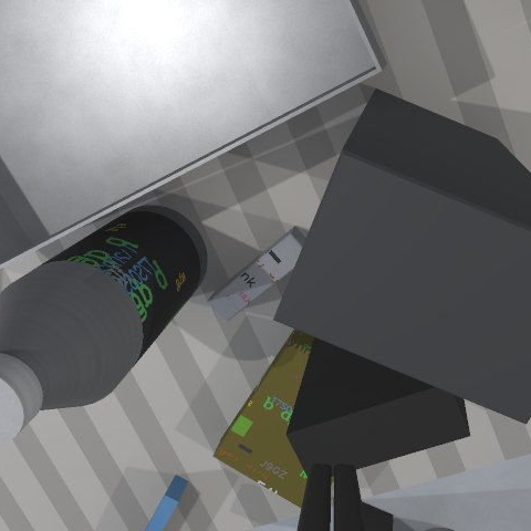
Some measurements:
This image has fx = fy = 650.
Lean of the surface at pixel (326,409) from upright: 0°
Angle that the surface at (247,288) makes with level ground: 0°
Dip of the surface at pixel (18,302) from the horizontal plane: 62°
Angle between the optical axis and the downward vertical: 22°
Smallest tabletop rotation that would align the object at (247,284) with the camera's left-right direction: 42°
